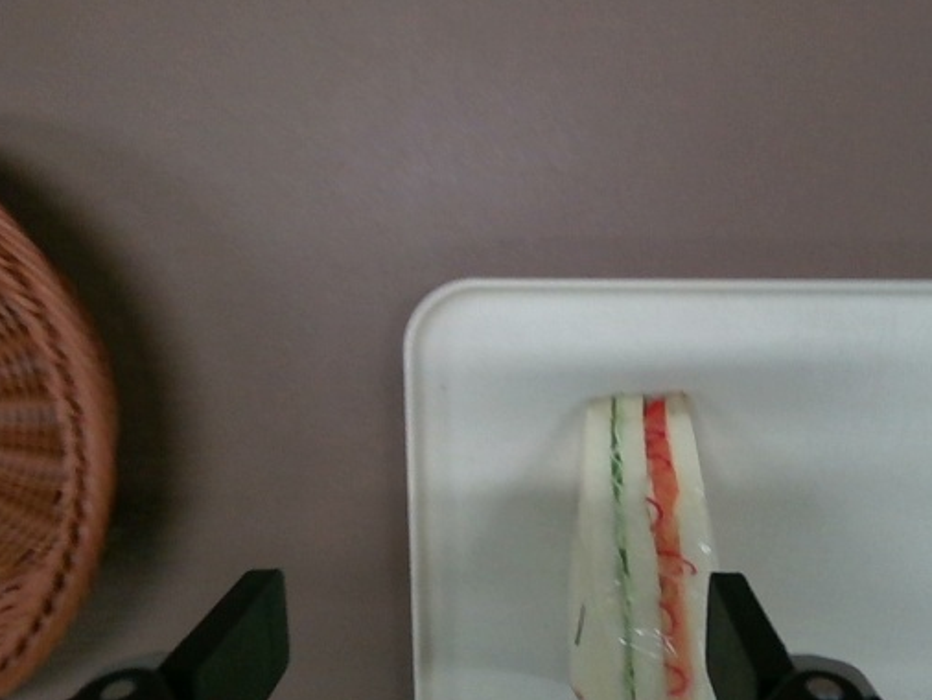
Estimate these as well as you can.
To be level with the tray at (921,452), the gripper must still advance 17.9cm.
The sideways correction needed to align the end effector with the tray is 19.1cm right.
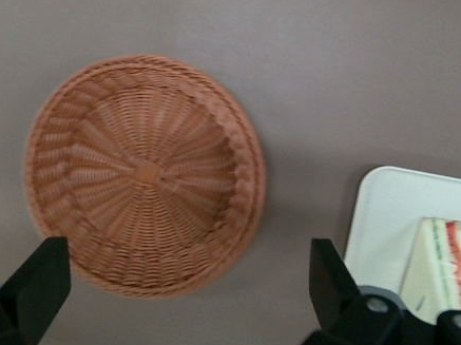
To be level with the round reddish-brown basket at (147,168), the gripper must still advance 35.2cm.
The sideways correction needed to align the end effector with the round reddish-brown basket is 8.3cm left.
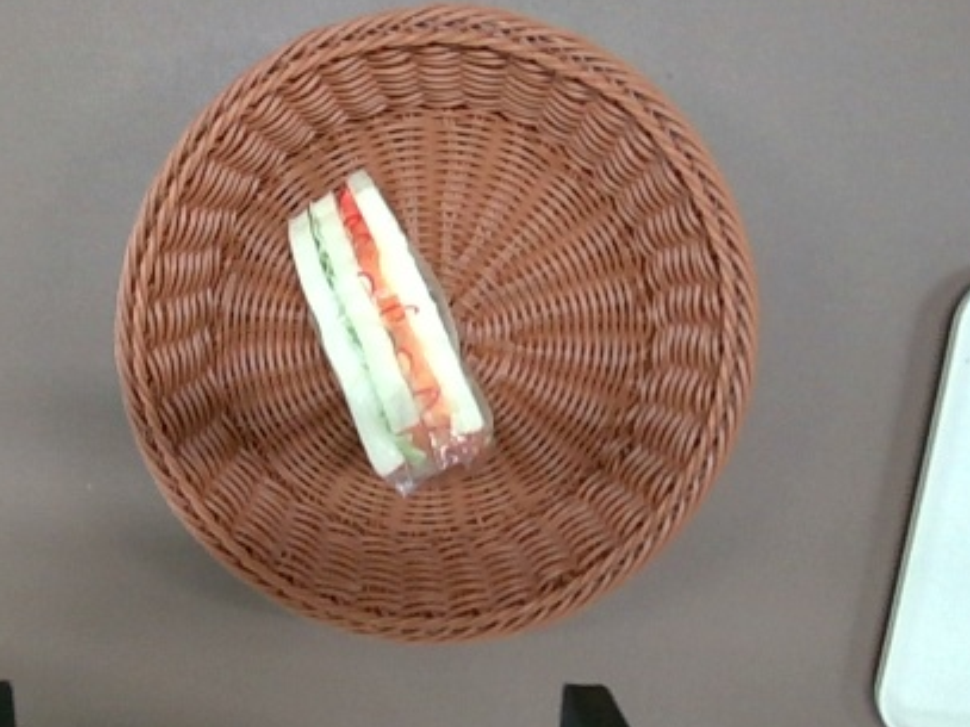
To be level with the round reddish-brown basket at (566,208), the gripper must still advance 30.7cm.
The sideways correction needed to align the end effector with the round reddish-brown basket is 11.3cm right.
